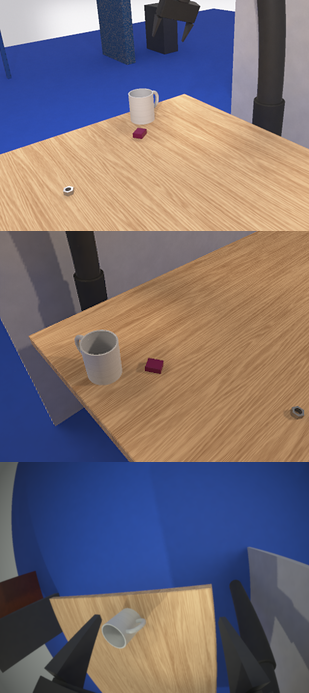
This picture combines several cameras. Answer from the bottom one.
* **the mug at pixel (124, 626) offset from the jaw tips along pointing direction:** 12.0 centimeters
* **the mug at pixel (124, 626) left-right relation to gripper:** left
